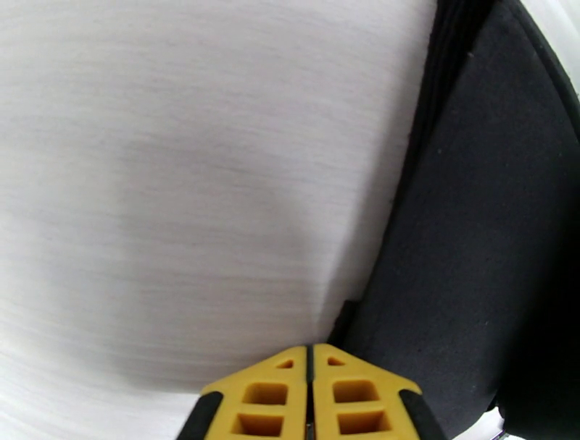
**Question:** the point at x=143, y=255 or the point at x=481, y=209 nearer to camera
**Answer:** Going with the point at x=143, y=255.

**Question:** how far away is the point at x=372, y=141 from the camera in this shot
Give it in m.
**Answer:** Looks like 0.076 metres.

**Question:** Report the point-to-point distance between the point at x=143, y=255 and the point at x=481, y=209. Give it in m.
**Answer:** Estimated: 0.102 metres.

